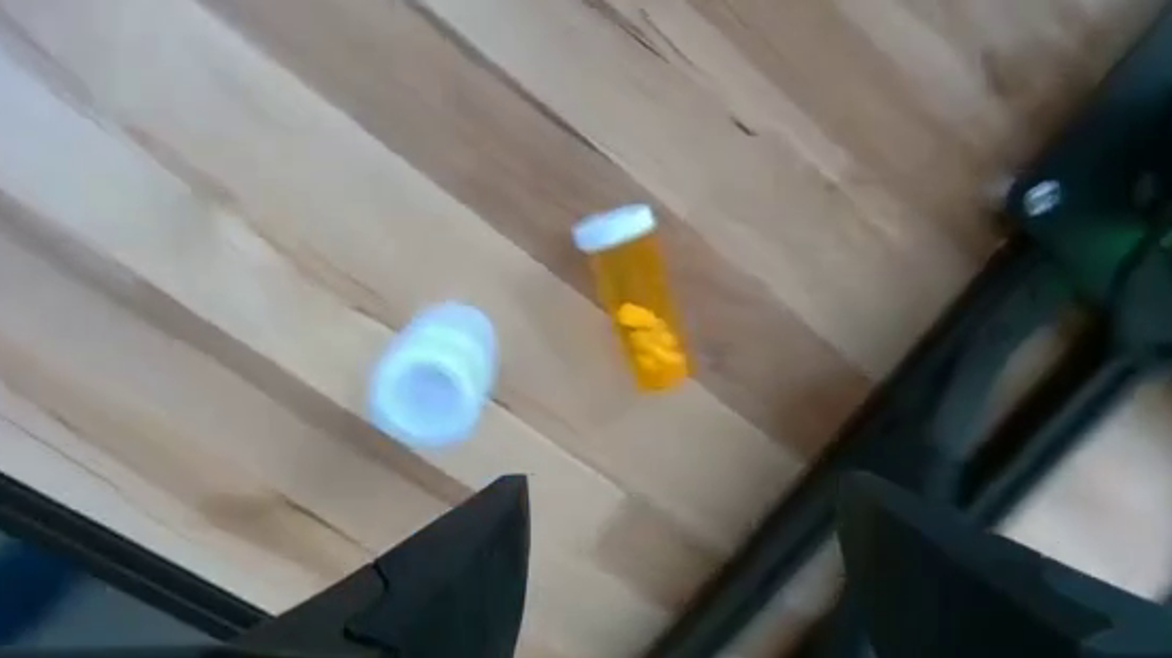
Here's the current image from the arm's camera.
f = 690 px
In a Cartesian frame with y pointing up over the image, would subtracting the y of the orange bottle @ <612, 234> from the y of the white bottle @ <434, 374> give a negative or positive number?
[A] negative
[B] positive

[A] negative

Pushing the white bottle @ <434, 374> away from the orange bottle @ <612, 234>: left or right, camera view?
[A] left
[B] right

[A] left

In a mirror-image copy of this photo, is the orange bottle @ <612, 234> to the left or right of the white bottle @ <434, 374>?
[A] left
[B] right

[A] left

